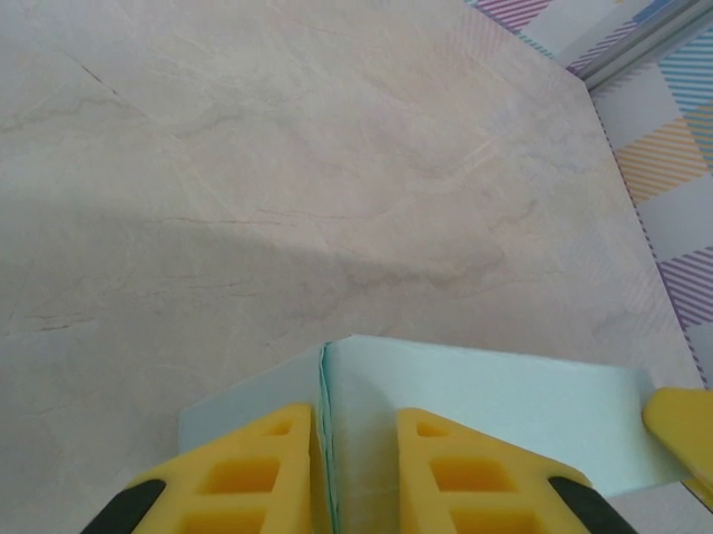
farther from viewpoint the point at (291, 105) vs the point at (377, 458): point at (291, 105)
the point at (614, 318) to the point at (306, 320) depth separation (metres): 0.194
the point at (361, 162) distance from viewpoint (metres): 0.277
camera-to-point at (585, 382) distance (metres): 0.146
depth reading for the point at (286, 122) (metres): 0.252
the point at (377, 458) ↔ the point at (585, 382) distance (metres): 0.095
